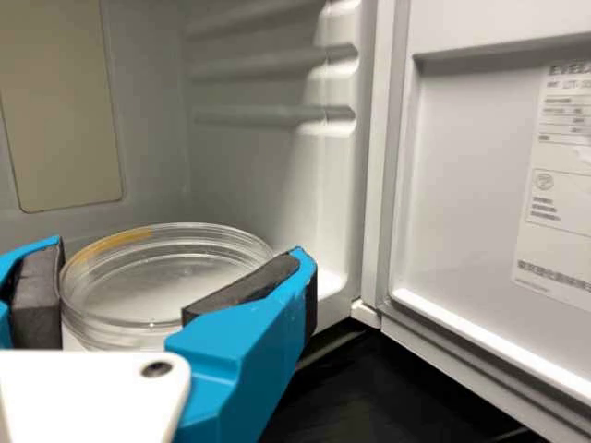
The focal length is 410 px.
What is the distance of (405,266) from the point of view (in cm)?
31.2

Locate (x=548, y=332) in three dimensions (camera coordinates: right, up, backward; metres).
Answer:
(0.136, -0.061, -0.222)

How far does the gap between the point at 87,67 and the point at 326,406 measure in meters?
0.398

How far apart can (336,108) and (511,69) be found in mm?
141

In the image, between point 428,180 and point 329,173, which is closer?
point 428,180

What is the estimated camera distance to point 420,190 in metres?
0.286

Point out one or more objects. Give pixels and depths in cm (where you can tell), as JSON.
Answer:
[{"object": "petri dish", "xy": [162, 271]}, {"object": "printed label", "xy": [559, 185], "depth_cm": 20.5}]

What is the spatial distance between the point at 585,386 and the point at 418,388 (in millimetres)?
147

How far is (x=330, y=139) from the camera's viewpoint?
1.124 feet

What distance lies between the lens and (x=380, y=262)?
33.4 cm

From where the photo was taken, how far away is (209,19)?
0.446 m

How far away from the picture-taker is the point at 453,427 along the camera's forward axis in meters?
0.293

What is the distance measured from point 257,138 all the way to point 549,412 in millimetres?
325

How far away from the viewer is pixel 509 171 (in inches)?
8.94

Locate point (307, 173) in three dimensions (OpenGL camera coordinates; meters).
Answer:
(0.014, 0.041, -0.371)

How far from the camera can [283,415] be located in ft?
1.008

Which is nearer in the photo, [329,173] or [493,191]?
[493,191]

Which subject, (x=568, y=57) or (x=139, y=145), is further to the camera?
(x=139, y=145)
